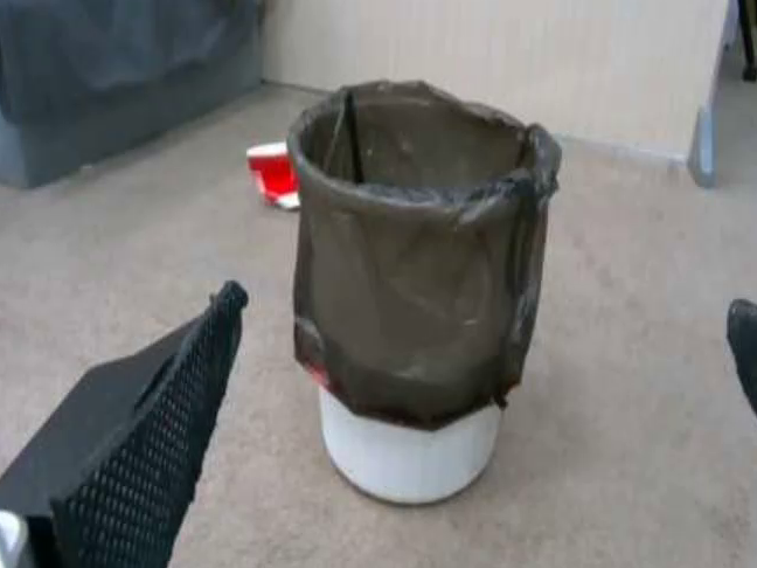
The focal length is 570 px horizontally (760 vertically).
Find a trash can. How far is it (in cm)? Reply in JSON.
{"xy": [417, 279], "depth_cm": 45.5}
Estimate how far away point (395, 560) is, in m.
0.508
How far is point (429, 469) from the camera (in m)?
0.539
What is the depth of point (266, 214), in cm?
103.7
